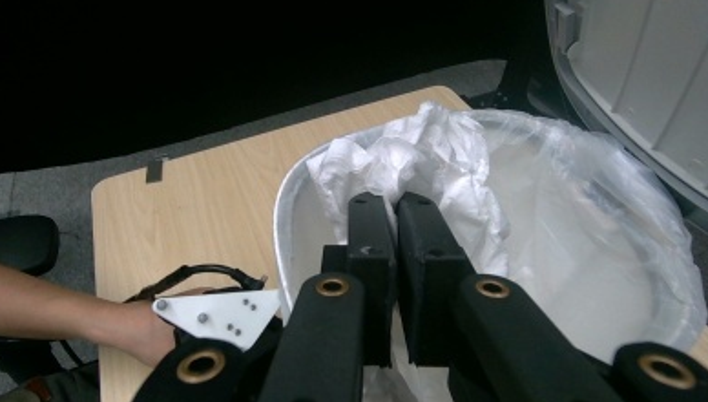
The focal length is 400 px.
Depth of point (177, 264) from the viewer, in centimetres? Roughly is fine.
Estimated at 47 centimetres.

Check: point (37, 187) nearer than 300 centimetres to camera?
yep

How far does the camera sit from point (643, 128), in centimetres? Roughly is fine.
22 centimetres.

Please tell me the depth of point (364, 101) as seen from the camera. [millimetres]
Its depth is about 1659 millimetres.

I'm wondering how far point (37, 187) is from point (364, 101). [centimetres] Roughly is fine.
About 128 centimetres.

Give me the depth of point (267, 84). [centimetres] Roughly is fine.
That's 134 centimetres.

